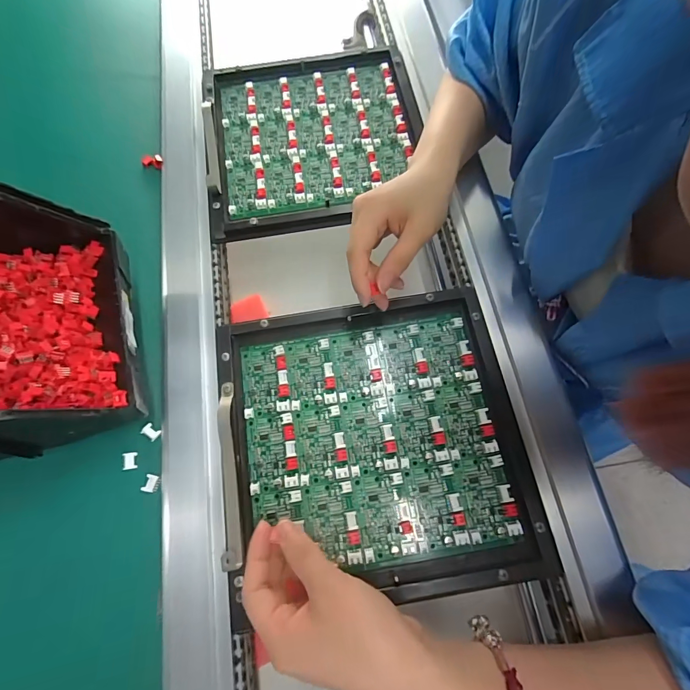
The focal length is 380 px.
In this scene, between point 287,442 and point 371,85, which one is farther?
point 371,85

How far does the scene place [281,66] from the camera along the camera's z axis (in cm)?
44.8

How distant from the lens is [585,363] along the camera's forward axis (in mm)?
300

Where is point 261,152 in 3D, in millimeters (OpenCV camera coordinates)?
(-91, -211, 413)

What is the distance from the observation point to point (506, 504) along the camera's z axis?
0.28m

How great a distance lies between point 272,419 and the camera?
12.60 inches

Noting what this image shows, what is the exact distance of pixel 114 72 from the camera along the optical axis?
62.9cm

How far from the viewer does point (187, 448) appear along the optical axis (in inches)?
24.92

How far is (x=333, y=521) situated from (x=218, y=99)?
18.23 inches

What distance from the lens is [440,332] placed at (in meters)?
0.34

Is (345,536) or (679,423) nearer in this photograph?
(679,423)

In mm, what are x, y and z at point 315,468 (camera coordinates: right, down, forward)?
(-24, 99, 305)

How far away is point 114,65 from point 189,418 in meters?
0.60

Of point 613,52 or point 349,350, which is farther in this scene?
point 349,350

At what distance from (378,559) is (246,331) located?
0.21m

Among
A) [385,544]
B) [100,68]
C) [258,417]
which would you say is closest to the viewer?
[385,544]

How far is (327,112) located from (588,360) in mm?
371

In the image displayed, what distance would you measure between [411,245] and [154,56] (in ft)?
2.27

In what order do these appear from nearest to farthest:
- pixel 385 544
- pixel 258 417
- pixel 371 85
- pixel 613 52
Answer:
pixel 613 52 < pixel 385 544 < pixel 258 417 < pixel 371 85

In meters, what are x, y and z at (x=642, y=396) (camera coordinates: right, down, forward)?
(0.166, 0.029, 0.211)

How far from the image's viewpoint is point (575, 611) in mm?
262

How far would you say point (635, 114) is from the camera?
18.3cm

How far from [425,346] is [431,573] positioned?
0.18m
